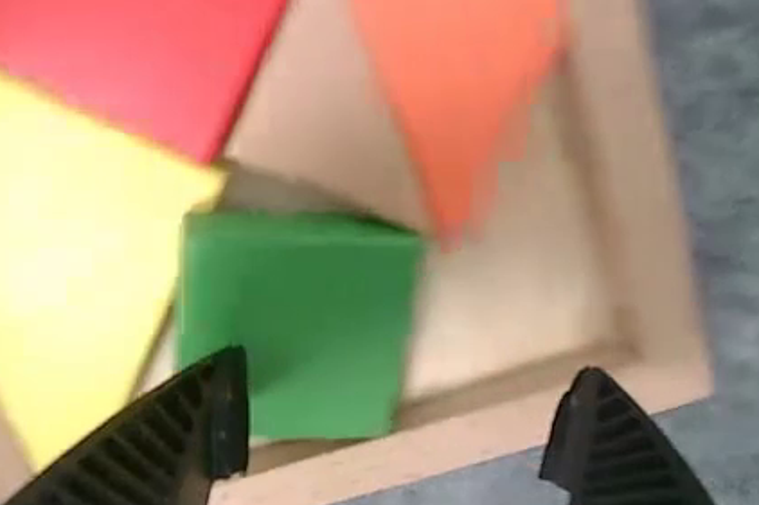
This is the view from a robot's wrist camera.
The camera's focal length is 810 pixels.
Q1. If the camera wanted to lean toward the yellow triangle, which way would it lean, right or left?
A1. left

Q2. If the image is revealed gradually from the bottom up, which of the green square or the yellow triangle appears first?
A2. the green square

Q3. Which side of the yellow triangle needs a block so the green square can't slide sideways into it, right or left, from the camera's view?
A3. right

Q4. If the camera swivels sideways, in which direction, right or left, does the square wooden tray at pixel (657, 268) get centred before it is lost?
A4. right

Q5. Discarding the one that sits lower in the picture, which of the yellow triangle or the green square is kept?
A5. the yellow triangle

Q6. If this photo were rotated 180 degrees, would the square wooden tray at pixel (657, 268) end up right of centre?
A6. no

